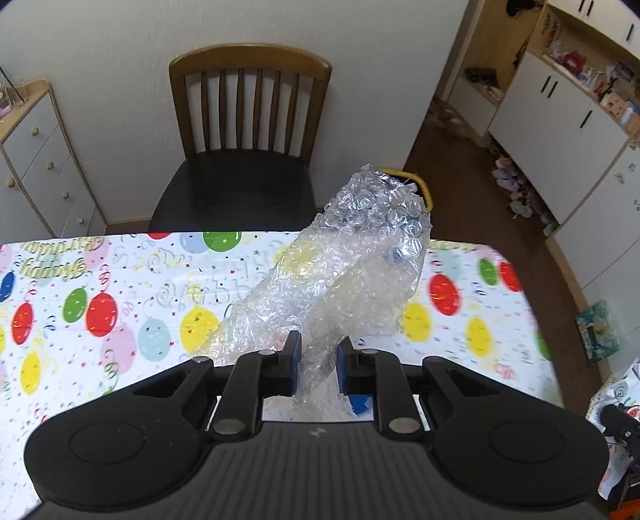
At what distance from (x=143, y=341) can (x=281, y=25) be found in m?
0.792

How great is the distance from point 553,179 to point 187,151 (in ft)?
6.451

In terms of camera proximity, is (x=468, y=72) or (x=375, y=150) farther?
(x=468, y=72)

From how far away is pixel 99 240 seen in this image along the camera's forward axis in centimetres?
27.9

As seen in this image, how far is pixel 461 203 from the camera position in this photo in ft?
5.111

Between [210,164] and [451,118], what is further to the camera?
[451,118]

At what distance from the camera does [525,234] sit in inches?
60.53

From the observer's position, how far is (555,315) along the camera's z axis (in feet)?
4.057

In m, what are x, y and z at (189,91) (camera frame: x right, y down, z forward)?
(-0.363, -0.493, 0.687)

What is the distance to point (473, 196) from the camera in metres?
1.625

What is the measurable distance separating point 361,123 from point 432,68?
31.8 cm

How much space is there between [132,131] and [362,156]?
0.811 metres

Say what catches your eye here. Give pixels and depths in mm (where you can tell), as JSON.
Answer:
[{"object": "bench", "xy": [120, 288], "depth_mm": 256}, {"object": "bubble wrap", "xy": [352, 272]}]

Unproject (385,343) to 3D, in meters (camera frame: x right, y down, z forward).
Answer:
(0.064, 0.073, 0.272)

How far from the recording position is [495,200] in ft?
5.417

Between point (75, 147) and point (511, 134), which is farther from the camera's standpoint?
point (511, 134)

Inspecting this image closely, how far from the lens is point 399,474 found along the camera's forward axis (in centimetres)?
4.4

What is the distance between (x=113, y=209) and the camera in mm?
990
